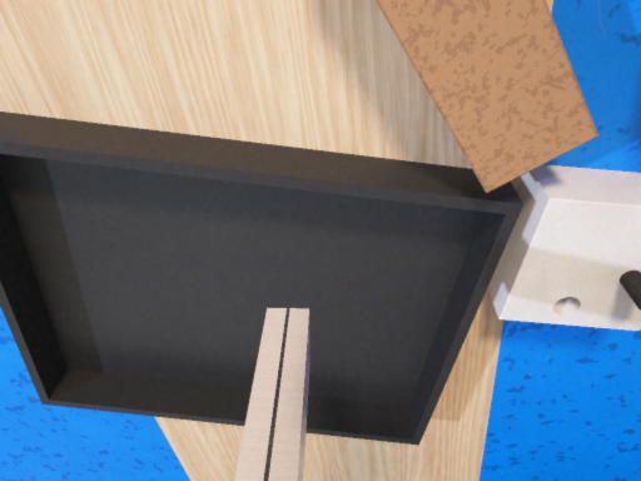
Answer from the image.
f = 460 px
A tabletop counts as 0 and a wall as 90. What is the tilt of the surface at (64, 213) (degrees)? 0
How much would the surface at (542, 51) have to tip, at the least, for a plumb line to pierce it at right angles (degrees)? 0
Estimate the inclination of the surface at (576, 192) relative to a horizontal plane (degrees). 90
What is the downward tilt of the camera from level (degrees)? 54
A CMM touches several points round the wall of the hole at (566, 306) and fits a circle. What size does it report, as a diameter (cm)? 1.1
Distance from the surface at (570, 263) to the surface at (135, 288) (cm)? 19.8
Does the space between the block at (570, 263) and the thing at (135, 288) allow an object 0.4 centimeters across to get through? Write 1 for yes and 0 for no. 1
